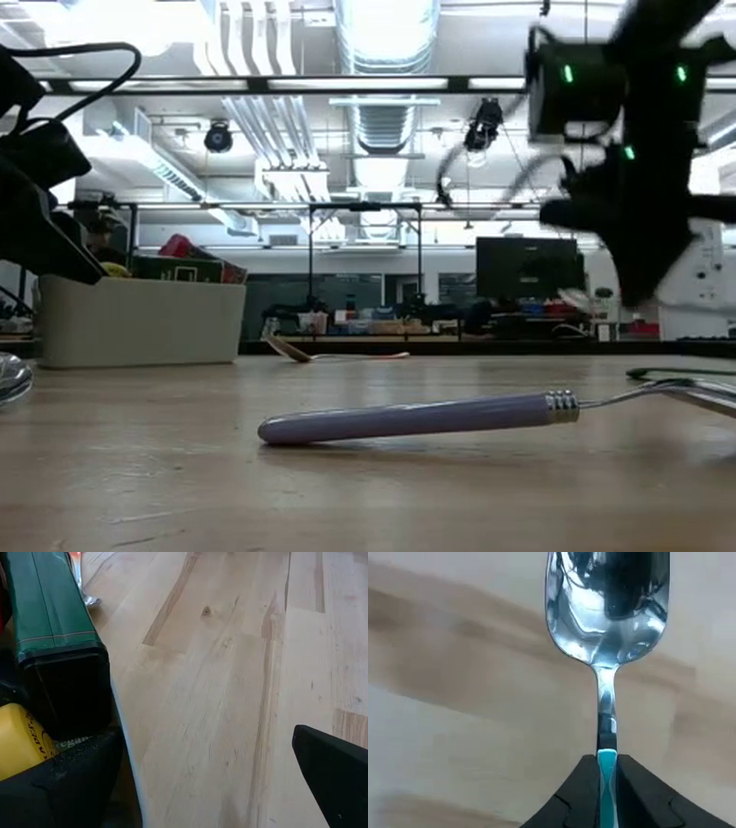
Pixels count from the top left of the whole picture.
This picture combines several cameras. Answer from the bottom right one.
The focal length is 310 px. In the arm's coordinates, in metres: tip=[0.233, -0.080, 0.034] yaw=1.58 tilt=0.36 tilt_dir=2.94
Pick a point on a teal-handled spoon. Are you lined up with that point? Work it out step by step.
Teal-handled spoon: pixel (605, 618)
Going straight down, the gripper lands at: (593, 754)
Gap right in the image ≈ -0.004 m
Gap up in the image ≈ 0.053 m
Image right, in the arm's axes = (cos(yaw), sin(yaw)) = (cos(1.58), sin(1.58)) = (-0.009, 1.000)
Image up, in the arm's axes = (-sin(yaw), cos(yaw)) = (-1.000, -0.009)
Move = gap right × image right + gap up × image up = -0.004 × (-0.009, 1.000) + 0.053 × (-1.000, -0.009) = (-0.053, -0.004) m
Goal = tip + move = (0.233, -0.080) + (-0.053, -0.004) = (0.180, -0.084) m
Length of the move = √((-0.053)² + (-0.004)²) = 0.053 m
Lined up (within 0.02 m)? 0.053 ≥ 0.02, so no
